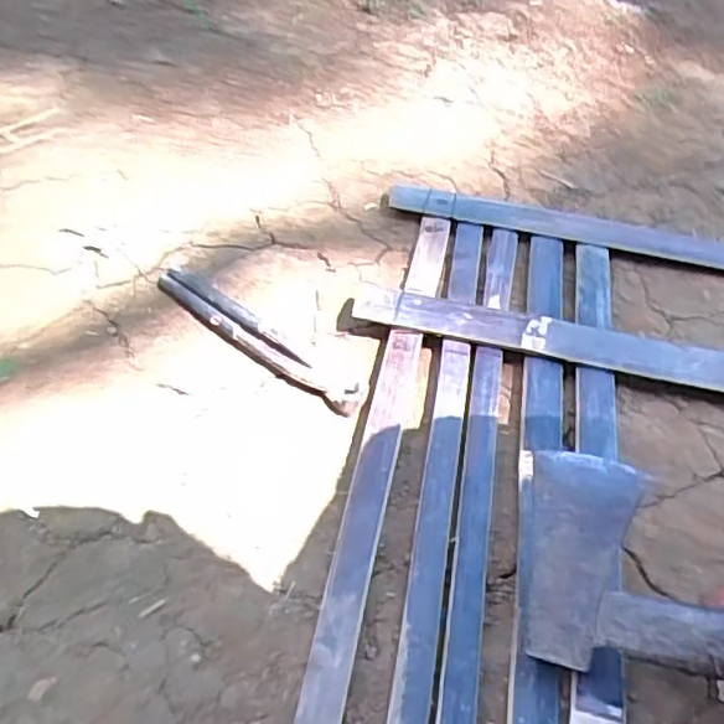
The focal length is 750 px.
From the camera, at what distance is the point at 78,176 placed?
2.573 feet

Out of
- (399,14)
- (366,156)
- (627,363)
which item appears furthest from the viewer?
(399,14)

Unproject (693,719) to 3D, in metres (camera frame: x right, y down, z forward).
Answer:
(0.200, 0.215, 0.453)

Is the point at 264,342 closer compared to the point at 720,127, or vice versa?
the point at 264,342

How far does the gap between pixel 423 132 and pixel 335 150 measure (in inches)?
4.16

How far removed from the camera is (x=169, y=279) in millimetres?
662

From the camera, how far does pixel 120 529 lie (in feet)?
1.677

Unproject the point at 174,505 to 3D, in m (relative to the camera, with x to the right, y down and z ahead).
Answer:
(-0.131, 0.100, 0.527)

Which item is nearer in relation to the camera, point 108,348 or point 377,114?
point 108,348

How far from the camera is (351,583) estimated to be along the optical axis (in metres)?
0.477

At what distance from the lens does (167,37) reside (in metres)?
1.009

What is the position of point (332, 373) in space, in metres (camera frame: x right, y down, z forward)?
(-0.024, 0.010, 0.610)

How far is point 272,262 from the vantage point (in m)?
0.703

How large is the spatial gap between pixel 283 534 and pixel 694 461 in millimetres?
321

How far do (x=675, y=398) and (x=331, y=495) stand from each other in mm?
300

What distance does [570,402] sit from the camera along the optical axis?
0.624 metres

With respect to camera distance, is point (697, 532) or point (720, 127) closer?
point (697, 532)

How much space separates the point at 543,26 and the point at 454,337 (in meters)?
0.653

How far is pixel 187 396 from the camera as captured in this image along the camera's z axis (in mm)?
598

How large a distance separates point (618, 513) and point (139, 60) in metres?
0.823

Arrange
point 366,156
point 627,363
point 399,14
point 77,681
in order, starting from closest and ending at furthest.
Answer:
1. point 77,681
2. point 627,363
3. point 366,156
4. point 399,14

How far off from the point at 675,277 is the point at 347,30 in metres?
0.553

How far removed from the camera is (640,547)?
53.3 cm
